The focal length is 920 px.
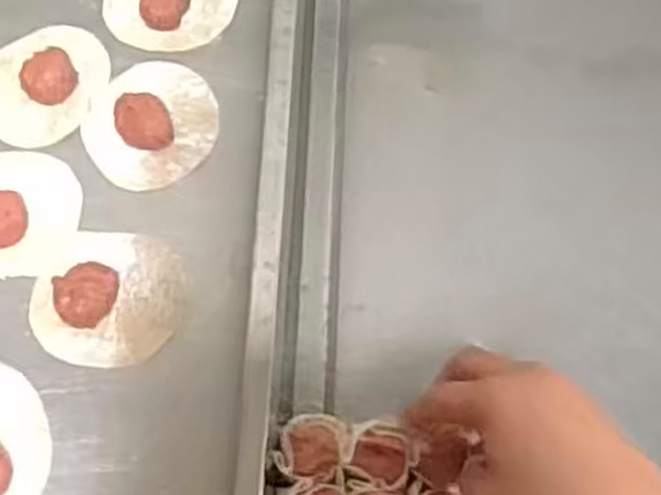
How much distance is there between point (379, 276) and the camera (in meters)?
0.535

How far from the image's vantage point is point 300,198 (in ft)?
1.772

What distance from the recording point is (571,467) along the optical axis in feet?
1.271

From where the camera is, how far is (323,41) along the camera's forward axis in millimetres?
576

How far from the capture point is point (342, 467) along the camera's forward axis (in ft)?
1.525

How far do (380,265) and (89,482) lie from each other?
0.198m

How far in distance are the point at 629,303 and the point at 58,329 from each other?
0.316 m

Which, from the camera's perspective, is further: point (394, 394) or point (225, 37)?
point (225, 37)

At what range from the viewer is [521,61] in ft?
1.980

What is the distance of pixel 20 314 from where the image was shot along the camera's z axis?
1.619 ft

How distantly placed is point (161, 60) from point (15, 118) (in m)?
0.098

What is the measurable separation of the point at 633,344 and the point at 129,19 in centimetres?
34.9

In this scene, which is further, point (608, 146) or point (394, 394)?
point (608, 146)

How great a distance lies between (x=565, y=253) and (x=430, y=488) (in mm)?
162

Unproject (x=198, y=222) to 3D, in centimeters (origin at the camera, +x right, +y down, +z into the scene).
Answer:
(-7.7, -1.5, 53.4)

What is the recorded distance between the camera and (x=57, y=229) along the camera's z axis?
0.513m

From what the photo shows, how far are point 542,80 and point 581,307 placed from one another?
0.147 meters

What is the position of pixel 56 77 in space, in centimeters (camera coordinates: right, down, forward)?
(-16.5, -10.2, 53.4)

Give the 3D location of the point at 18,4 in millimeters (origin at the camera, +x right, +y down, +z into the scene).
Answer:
(-200, -156, 562)

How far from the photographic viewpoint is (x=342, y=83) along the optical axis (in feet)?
1.888
